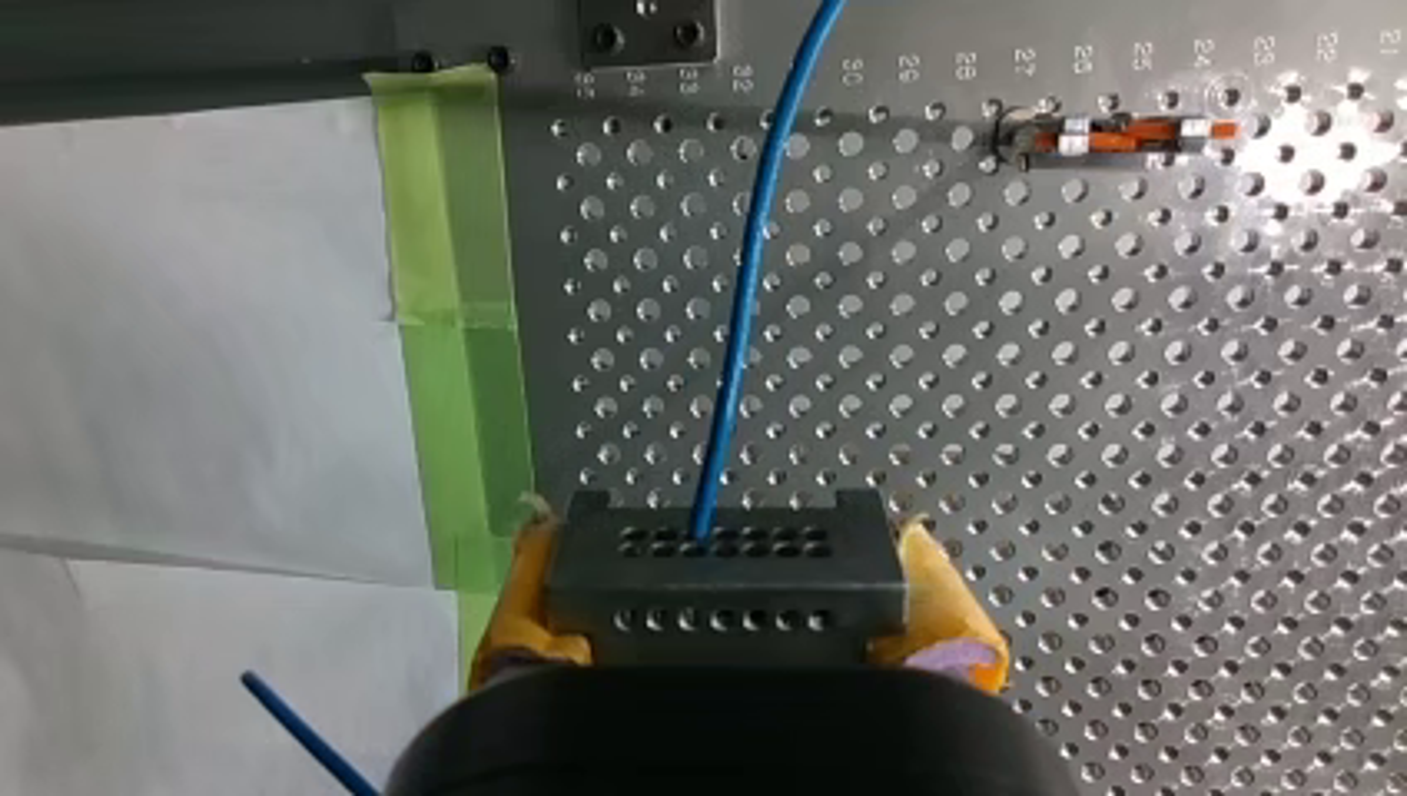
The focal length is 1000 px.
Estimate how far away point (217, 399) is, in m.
0.437
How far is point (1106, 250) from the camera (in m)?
0.368
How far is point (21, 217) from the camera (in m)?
0.426
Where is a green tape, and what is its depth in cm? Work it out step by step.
Location: (436, 107)
Edge pixels: (431, 74), (491, 594)
Size in pixels = √((491 − 431)² + (594 − 74)²) = 523 px
True size ≈ 21.7 cm
Distance = focal length × true size ÷ size in pixels = 1000 × 21.7 ÷ 523 = 41.5 cm
